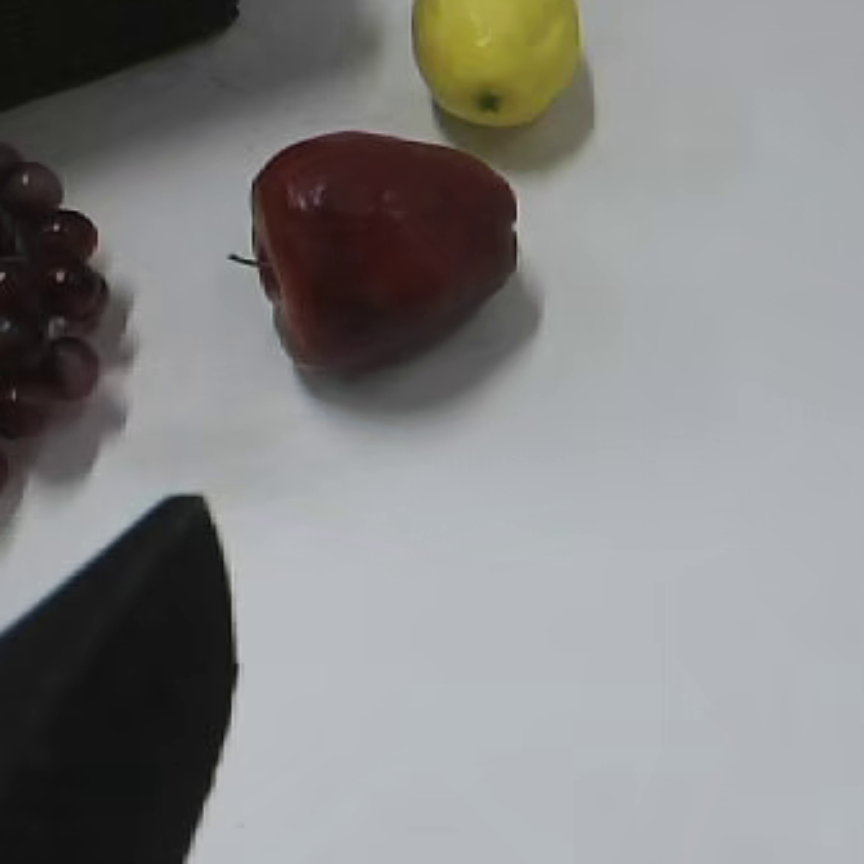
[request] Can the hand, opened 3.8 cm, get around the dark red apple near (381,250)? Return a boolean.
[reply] false
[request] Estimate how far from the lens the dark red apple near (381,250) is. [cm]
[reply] approx. 36.1 cm
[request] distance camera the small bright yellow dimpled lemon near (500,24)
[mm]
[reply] approx. 427 mm
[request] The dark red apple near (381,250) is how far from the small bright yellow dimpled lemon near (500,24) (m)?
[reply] approx. 0.108 m
